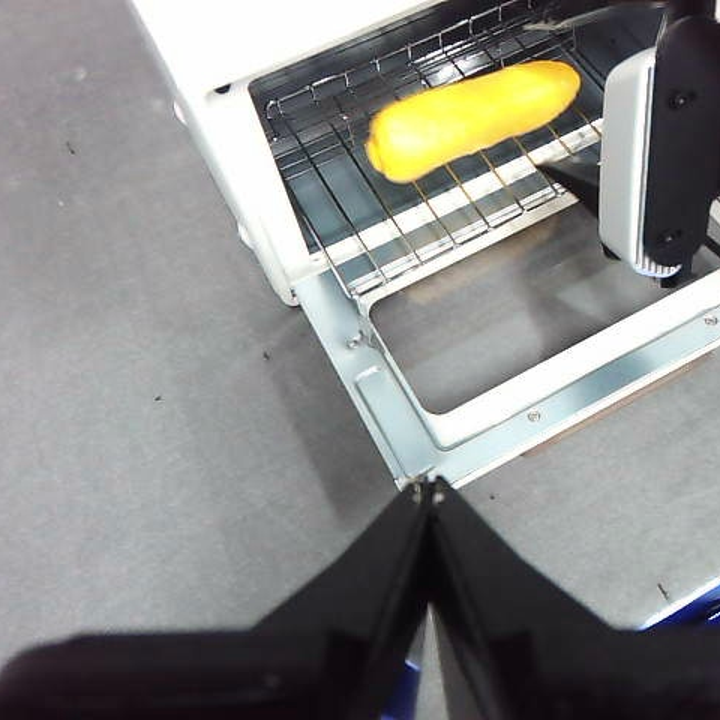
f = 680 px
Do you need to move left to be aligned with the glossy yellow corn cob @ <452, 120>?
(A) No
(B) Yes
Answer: A
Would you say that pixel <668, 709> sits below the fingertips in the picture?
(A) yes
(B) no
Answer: A
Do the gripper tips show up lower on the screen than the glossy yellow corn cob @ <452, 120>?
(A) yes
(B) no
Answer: A
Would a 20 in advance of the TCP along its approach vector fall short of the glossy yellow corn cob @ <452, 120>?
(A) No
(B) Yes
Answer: A
